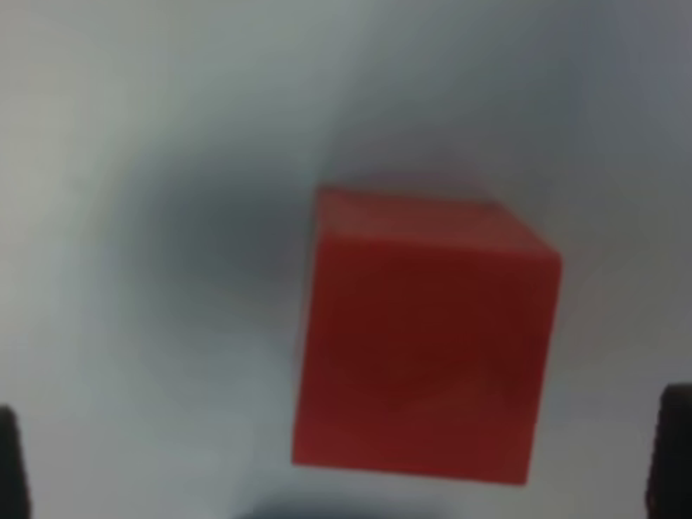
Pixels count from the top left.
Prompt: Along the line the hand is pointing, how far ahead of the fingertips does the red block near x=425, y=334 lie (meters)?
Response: 0.013 m

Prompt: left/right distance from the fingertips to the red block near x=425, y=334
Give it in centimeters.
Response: right: 1.5 cm

